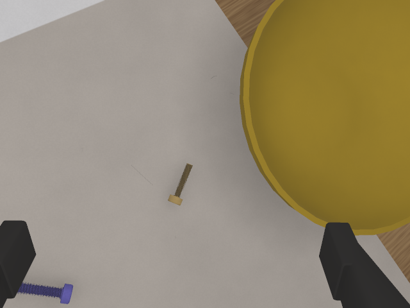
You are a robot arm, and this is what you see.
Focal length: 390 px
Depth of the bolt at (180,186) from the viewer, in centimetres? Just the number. 21.2
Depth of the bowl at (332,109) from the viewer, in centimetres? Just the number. 24.5
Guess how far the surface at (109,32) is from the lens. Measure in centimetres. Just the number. 20.8
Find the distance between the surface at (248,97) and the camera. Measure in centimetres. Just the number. 18.4
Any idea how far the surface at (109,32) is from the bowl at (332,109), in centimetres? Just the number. 14.3
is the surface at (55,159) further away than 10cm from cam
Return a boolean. True
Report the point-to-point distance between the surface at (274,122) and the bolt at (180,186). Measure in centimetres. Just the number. 6.9
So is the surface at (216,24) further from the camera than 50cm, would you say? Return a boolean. False
